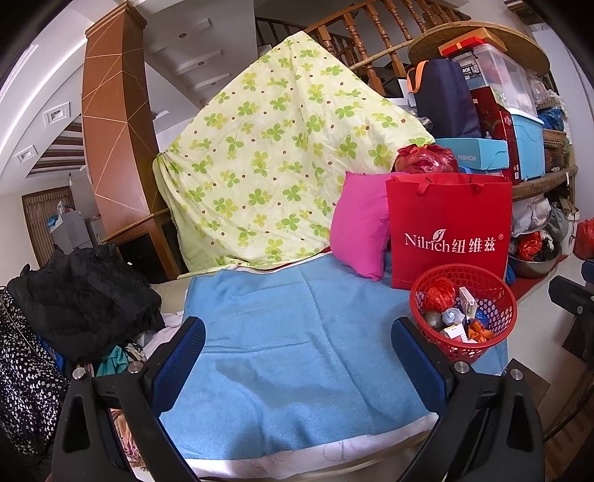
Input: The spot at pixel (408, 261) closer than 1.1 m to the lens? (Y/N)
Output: Y.
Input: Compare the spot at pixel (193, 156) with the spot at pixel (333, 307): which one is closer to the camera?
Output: The spot at pixel (333, 307).
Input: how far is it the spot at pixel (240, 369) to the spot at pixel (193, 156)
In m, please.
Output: About 1.179 m.
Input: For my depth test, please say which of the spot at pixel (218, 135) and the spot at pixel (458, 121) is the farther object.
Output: The spot at pixel (218, 135).
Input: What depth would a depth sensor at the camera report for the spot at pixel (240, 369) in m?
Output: About 0.521 m.
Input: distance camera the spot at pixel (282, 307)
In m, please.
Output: About 0.744 m.
